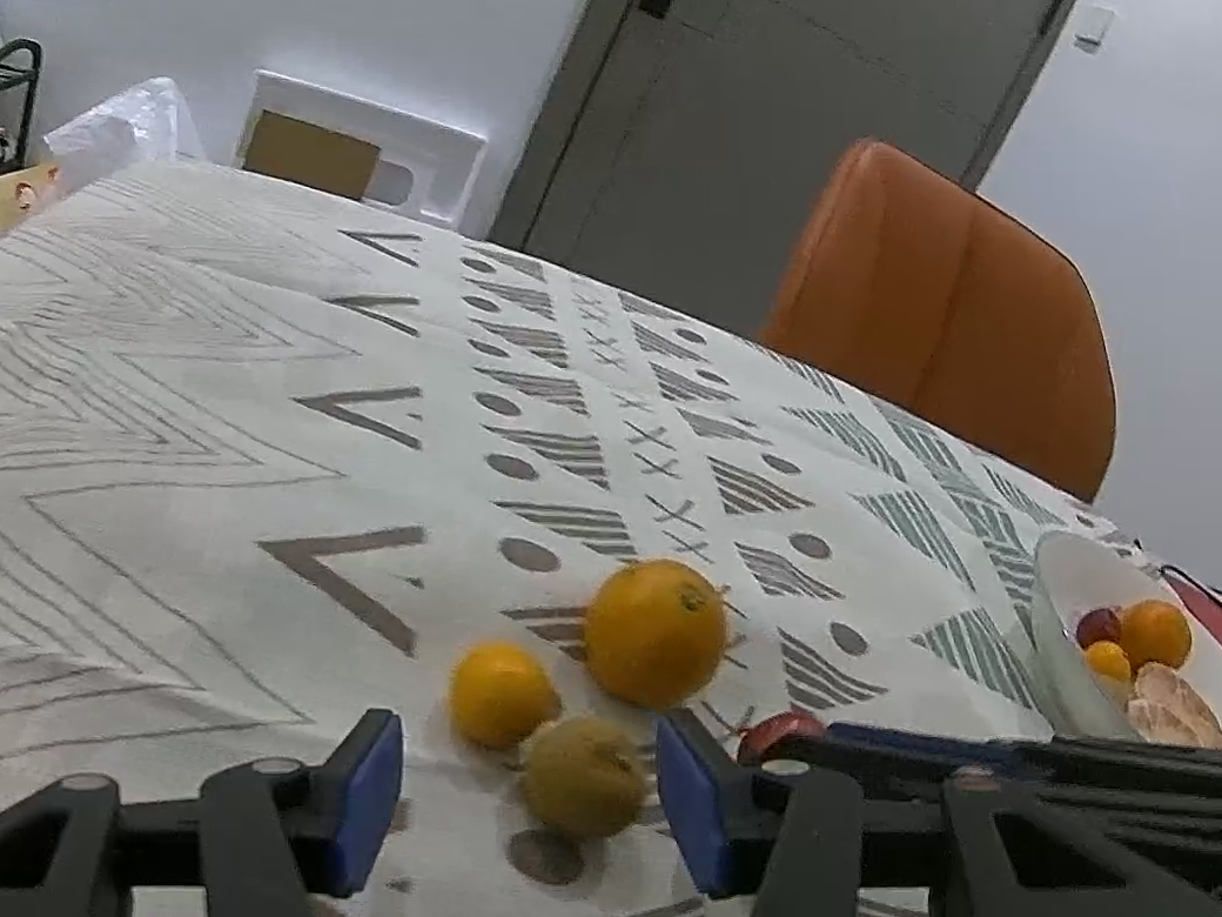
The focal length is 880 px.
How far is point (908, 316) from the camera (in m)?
0.77
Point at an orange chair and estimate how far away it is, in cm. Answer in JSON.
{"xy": [944, 314], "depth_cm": 79.1}
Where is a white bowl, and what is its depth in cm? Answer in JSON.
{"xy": [1061, 631], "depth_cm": 29.7}
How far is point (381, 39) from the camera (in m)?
1.43
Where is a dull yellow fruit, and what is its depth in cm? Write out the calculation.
Pixel: (585, 778)
Endpoints: (563, 718), (597, 841)
Apparent span = sqrt((597 - 563)**2 + (841 - 718)**2) = 128 px
Actual span ~ 2.9 cm
Depth = focal length * actual span / apparent span = 880 * 2.9 / 128 = 19.9 cm
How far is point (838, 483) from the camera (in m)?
0.39
